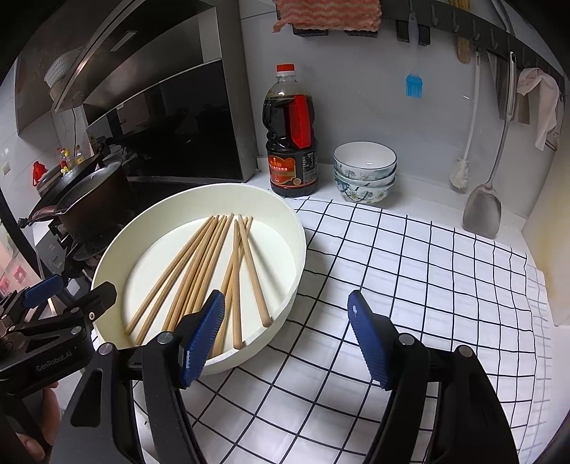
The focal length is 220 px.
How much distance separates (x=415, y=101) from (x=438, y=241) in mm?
260

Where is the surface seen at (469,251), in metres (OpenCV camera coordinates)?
(0.309, 0.013, 0.274)

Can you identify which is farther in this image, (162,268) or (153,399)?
(162,268)

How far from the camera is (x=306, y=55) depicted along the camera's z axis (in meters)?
0.31

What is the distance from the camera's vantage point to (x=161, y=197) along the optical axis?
1.711 ft

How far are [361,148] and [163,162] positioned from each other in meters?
0.55

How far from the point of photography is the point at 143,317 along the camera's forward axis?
22.8 centimetres

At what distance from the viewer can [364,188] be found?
0.34m

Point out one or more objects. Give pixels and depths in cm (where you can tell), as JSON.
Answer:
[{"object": "checked cloth", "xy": [410, 271], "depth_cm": 27.7}, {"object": "spatula", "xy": [483, 211]}, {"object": "soy sauce bottle", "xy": [290, 139], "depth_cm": 36.2}, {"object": "basin", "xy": [299, 264], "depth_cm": 20.5}]

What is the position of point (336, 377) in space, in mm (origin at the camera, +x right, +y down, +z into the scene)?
(52, 138, 192)

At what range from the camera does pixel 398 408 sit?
0.04 m

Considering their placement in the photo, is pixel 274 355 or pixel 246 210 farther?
pixel 246 210

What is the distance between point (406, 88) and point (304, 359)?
408mm

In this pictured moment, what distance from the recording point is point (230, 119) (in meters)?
0.39

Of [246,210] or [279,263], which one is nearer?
[279,263]

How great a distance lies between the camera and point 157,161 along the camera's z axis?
55.6 cm

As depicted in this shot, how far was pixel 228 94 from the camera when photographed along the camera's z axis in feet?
1.14

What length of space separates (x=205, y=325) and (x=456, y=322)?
0.29 metres
